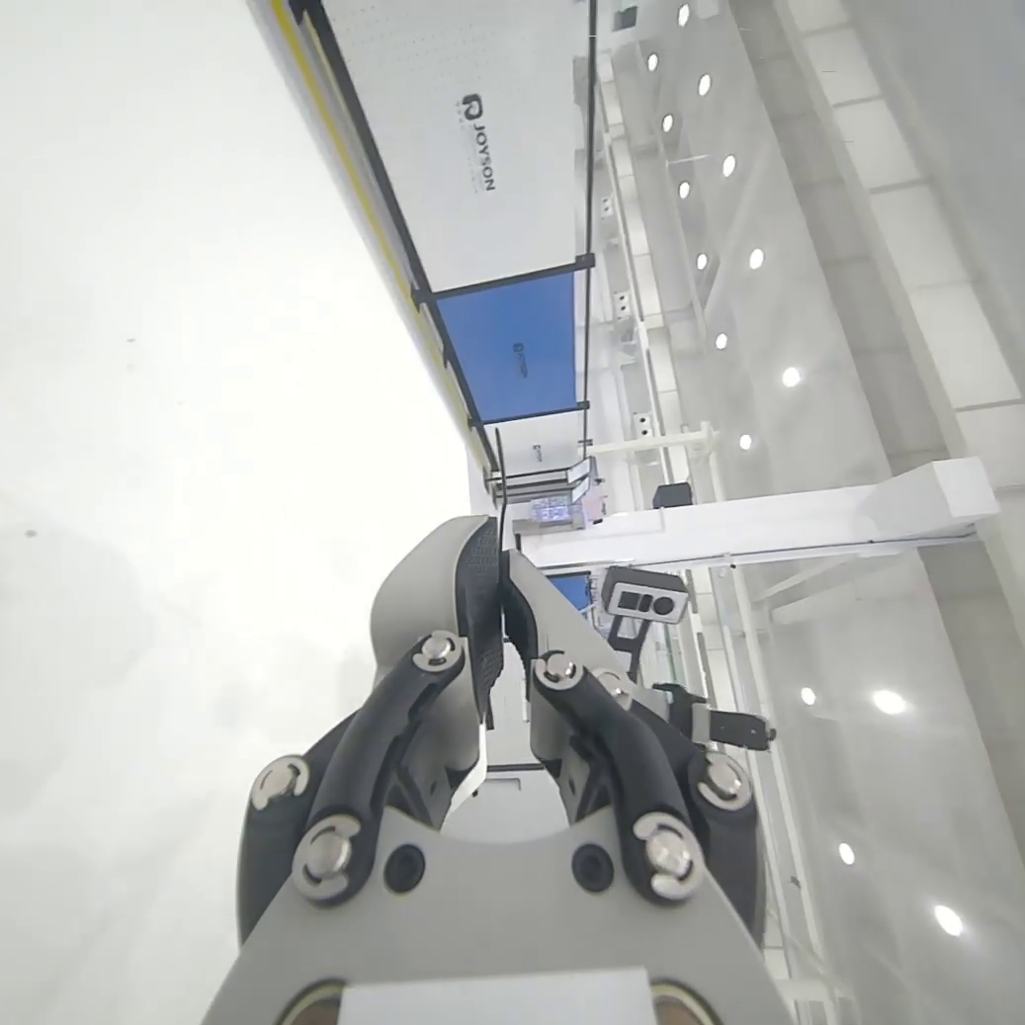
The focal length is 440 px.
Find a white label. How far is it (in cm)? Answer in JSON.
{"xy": [578, 1005], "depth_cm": 4.7}
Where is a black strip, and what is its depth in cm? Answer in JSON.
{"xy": [314, 9], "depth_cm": 122.5}
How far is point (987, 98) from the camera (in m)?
2.630
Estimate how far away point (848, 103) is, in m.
3.173
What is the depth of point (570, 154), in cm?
151.5
